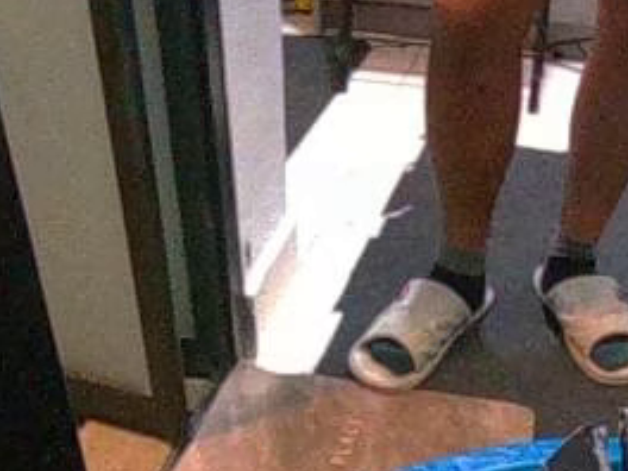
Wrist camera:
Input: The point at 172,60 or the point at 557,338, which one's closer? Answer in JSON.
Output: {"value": "point at 172,60"}
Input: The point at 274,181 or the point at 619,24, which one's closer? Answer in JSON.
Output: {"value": "point at 619,24"}
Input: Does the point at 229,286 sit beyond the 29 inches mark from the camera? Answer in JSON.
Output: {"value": true}
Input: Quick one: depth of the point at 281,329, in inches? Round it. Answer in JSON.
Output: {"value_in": 48}
